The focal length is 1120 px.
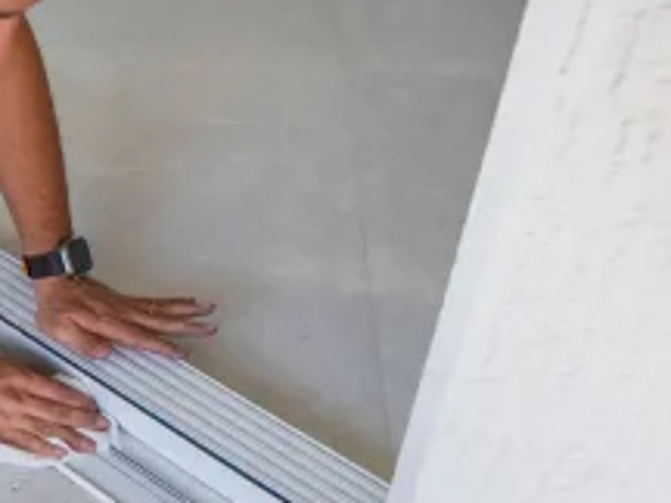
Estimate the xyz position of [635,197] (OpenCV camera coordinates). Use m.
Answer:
(0.14, -0.03, 0.52)

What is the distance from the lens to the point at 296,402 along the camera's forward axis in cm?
136

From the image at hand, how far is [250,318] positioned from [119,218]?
255 millimetres

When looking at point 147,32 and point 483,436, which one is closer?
point 483,436

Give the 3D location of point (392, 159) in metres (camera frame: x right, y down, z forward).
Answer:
(0.09, -0.14, 1.69)

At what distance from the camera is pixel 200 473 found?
4.01ft

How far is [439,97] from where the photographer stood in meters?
1.82

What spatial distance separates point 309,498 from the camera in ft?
3.77

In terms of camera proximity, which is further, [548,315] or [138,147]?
[138,147]

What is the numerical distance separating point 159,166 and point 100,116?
154 mm

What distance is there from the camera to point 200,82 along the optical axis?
1799mm

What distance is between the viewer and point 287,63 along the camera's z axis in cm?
186

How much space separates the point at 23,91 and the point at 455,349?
28.1 inches

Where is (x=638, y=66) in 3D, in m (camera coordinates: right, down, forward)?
(0.13, -0.08, 0.48)

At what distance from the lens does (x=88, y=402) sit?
1.25 metres

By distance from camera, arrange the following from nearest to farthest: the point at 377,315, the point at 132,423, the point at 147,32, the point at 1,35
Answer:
the point at 1,35, the point at 132,423, the point at 377,315, the point at 147,32

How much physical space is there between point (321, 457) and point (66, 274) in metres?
0.37

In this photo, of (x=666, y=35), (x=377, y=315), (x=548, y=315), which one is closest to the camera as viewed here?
(x=666, y=35)

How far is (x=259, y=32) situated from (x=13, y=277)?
0.75m

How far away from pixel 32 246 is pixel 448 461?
747 mm

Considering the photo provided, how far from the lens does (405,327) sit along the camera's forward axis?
1.46 meters

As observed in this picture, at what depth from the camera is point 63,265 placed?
51.4 inches

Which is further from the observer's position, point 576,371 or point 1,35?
point 1,35
